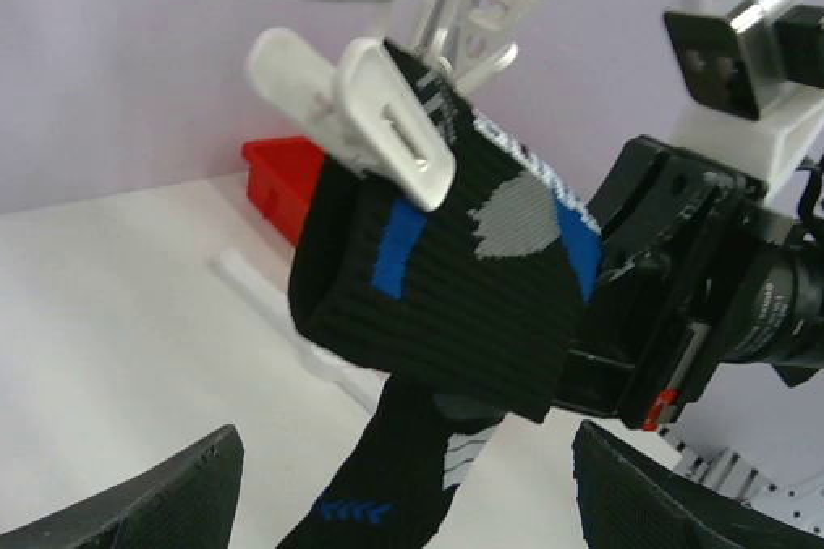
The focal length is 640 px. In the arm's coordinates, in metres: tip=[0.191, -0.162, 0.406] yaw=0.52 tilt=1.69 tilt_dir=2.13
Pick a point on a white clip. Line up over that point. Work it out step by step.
White clip: pixel (369, 112)
Going straight down, the gripper lands: below the image
Error right in the image ≈ -0.027 m
Error up in the image ≈ 0.046 m
Image right, in the arm's axes = (cos(yaw), sin(yaw)) = (cos(0.52), sin(0.52)) = (0.868, 0.497)
Image up, in the arm's axes = (-sin(yaw), cos(yaw)) = (-0.497, 0.868)
Move = error right × image right + error up × image up = -0.027 × (0.868, 0.497) + 0.046 × (-0.497, 0.868) = (-0.046, 0.027) m
Target = tip + move = (0.191, -0.162) + (-0.046, 0.027) = (0.145, -0.135) m
Distance to move = √((-0.046)² + 0.027²) = 0.053 m
Lined up before the move (within 0.02 m)? 0.053 ≥ 0.02, so no
